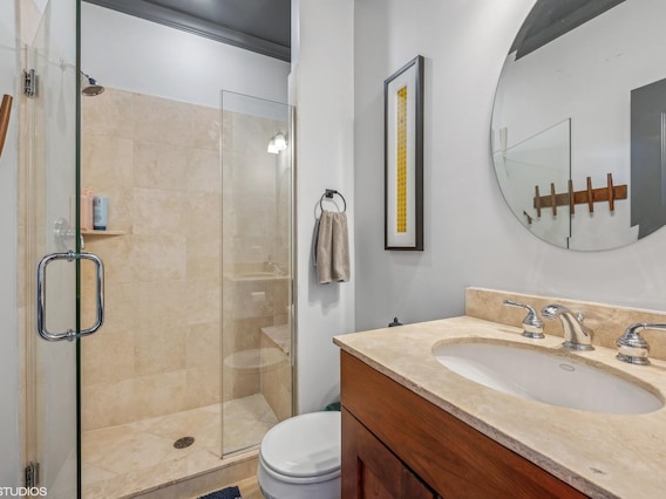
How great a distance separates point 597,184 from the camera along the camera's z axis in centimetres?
84

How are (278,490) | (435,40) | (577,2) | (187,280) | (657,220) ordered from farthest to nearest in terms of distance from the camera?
1. (187,280)
2. (435,40)
3. (278,490)
4. (577,2)
5. (657,220)

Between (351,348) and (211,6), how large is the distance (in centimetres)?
242

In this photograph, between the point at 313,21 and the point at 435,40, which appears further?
the point at 313,21

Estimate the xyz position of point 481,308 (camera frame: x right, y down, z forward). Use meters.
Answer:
(0.53, 0.21, 1.10)

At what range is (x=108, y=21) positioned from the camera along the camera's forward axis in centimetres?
197

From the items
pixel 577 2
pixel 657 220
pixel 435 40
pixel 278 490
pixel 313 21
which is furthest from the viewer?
pixel 313 21

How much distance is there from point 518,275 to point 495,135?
49 cm

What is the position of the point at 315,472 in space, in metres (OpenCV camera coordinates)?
(-0.06, 0.76, 1.03)

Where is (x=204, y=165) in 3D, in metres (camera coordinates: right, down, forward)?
(-0.93, -0.61, 2.20)

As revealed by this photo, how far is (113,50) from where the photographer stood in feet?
6.48

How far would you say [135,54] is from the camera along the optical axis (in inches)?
79.9

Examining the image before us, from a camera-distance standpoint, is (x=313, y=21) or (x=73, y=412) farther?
(x=313, y=21)

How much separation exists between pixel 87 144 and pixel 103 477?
187cm

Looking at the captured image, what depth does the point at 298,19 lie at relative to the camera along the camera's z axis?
66.0 inches

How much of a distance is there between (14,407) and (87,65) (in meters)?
2.01

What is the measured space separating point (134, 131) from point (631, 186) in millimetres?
2480

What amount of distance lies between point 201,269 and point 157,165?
0.77m

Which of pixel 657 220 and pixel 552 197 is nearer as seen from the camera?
pixel 657 220

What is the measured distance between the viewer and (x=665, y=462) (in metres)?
0.36

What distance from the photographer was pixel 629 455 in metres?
0.37

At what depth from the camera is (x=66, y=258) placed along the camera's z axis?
924mm

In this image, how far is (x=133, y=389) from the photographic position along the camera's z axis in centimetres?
200
